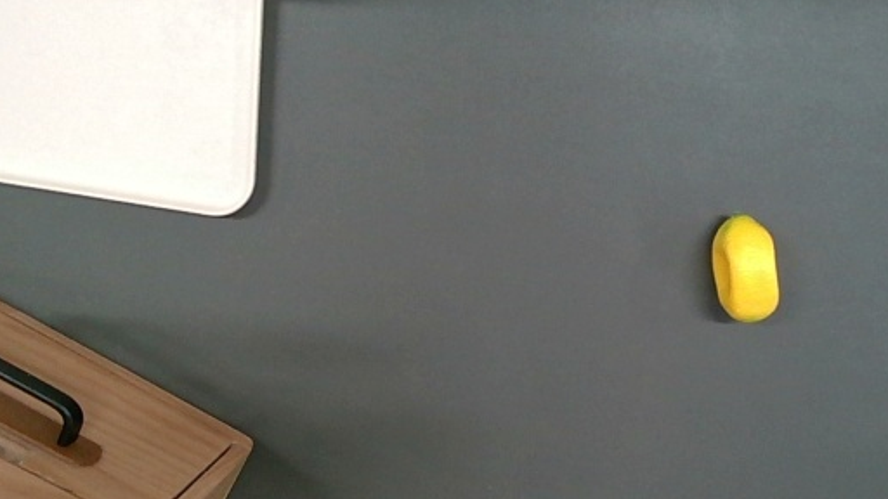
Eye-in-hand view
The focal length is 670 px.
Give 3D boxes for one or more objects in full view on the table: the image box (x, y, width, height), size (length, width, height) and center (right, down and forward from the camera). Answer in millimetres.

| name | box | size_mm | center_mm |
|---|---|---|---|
| yellow object | [713, 215, 66, 107] | [77, 42, 50] | [233, 12, 516] |

